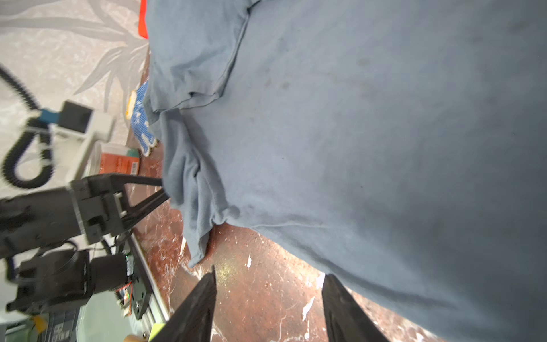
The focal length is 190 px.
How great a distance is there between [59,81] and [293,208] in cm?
64.3

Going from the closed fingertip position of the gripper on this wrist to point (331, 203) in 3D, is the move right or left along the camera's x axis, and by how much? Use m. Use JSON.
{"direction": "right", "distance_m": 0.054}

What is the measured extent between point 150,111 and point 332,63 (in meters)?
0.346

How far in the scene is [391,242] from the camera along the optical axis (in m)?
0.131

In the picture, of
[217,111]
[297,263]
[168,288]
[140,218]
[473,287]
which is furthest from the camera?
[168,288]

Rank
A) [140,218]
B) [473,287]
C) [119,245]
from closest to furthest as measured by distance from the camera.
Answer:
[473,287] < [140,218] < [119,245]

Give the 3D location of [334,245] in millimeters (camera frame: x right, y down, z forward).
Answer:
(54, 55, 155)

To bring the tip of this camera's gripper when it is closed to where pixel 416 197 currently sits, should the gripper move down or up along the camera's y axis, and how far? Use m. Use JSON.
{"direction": "up", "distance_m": 0.035}

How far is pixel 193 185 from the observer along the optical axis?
0.847 ft

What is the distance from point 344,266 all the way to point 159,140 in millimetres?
369

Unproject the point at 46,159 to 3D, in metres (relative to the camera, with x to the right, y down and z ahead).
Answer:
(-0.242, -0.013, 0.210)

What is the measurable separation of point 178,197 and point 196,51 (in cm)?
20.0

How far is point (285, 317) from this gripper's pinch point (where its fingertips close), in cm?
11.5

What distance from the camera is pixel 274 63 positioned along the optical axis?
20.9 centimetres

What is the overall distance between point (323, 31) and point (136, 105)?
48.2 centimetres

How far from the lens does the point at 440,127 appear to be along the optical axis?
0.120 metres

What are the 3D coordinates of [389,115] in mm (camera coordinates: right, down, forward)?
(88, -38, 138)

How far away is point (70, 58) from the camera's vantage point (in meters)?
0.463

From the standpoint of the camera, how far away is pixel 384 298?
0.131 m

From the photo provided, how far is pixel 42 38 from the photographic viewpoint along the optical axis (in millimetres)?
423

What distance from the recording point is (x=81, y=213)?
19.5 cm

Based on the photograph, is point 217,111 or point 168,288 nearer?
point 217,111

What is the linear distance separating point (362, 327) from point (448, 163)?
110mm

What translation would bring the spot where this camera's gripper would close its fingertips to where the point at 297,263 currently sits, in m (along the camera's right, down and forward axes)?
(0.029, 0.028, 0.081)

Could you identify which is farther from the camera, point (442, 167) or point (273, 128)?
point (273, 128)

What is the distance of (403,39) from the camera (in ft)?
0.448

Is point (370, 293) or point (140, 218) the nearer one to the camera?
point (370, 293)
